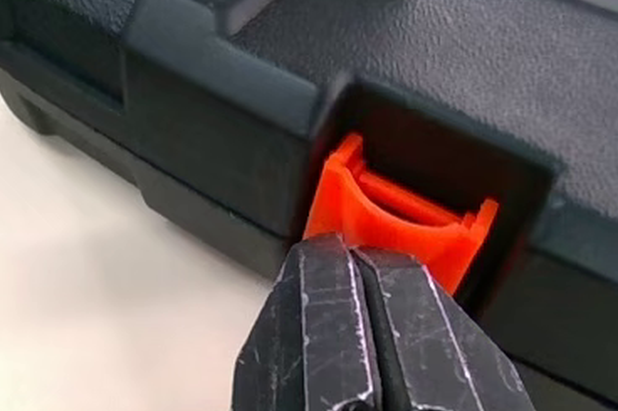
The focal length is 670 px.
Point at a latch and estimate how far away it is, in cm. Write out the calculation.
Location: (395, 223)
Edge pixels: (318, 180), (482, 244)
Apparent size = √((482 − 318)² + (244 − 180)²) = 176 px
Physical size ≈ 2.8 cm
Depth = focal length × physical size / apparent size = 670 × 2.8 / 176 = 10.7 cm
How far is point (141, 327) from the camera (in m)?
0.143
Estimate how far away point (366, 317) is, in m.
0.073
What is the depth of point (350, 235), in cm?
10.7
